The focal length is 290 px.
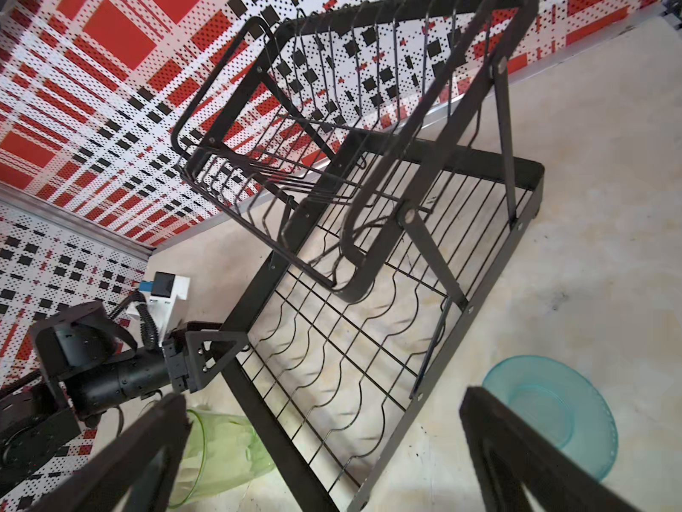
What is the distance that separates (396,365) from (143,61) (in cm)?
56.4

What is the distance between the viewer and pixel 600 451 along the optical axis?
0.19 m

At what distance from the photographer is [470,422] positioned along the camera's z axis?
0.09m

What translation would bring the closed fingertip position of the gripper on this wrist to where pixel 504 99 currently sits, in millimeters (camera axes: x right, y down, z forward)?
(106, -139, 85)

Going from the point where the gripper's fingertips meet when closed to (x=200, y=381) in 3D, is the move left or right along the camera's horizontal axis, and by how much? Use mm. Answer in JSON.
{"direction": "left", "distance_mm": 167}

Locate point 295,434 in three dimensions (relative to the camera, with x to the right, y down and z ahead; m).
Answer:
(-0.062, 0.224, 0.385)

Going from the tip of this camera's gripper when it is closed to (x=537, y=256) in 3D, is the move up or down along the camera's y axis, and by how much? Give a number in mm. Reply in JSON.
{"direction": "up", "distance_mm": 49}

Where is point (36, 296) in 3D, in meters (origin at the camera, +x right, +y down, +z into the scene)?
(-0.725, 0.089, 0.638)

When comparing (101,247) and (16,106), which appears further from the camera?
(101,247)

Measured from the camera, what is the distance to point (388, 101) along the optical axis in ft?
1.73

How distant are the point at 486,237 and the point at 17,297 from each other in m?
0.95

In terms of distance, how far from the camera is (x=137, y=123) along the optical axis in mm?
519

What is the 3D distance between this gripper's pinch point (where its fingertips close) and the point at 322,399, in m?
0.33

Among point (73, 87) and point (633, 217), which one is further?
point (73, 87)

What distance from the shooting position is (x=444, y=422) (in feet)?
1.04

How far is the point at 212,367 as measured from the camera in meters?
0.36

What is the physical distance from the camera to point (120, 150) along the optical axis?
0.57m

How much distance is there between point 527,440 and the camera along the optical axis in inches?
2.68

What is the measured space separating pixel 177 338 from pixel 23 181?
615mm

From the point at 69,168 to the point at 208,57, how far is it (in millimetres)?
433

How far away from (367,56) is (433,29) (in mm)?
100

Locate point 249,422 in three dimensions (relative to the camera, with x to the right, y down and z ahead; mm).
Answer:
(-117, 198, 362)

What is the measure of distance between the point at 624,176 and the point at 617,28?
234 millimetres

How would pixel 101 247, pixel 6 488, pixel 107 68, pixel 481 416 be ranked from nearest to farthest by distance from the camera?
pixel 481 416 < pixel 6 488 < pixel 107 68 < pixel 101 247

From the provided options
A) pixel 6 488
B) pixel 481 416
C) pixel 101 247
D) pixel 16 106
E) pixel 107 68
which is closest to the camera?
pixel 481 416

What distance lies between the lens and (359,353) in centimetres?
39.1
